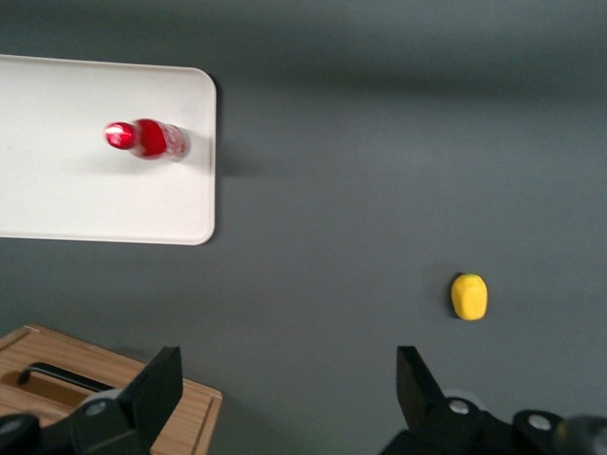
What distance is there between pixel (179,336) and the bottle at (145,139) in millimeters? It's about 346 millimeters.
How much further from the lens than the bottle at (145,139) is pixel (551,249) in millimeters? Just about 208 millimeters.
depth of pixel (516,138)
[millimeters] Maybe 588 millimeters.
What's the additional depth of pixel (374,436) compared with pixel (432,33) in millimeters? Something like 115 millimeters.
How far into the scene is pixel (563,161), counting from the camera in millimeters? Its depth is about 600 millimeters.
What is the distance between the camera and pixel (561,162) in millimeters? About 600 millimeters.
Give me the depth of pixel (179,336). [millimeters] Depth: 611 millimeters.
